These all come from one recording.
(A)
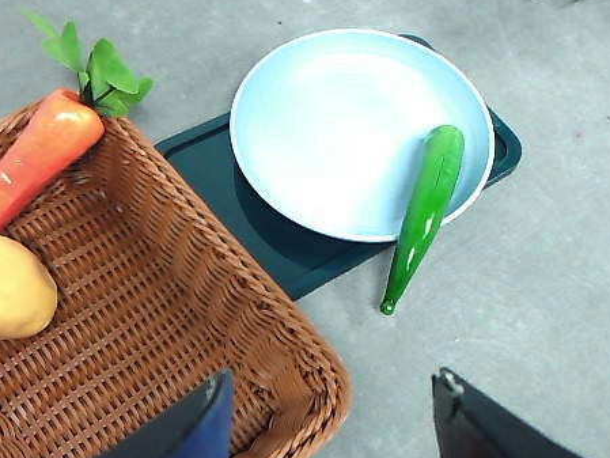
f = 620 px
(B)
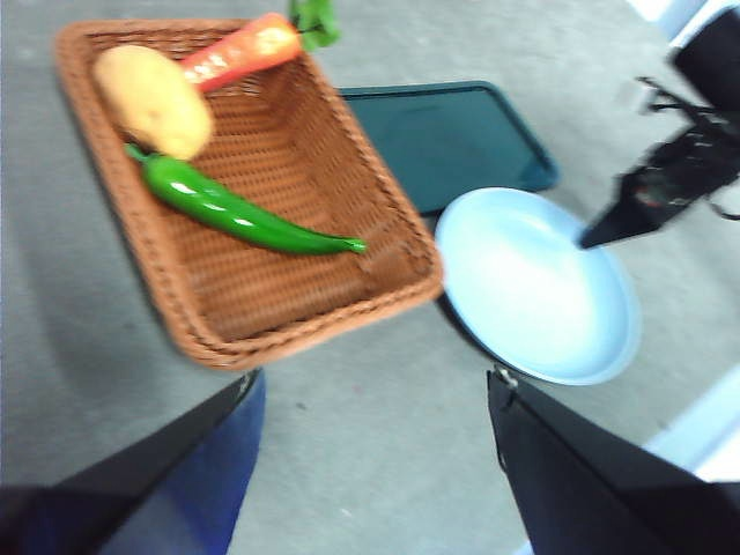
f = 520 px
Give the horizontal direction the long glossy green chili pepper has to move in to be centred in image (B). right
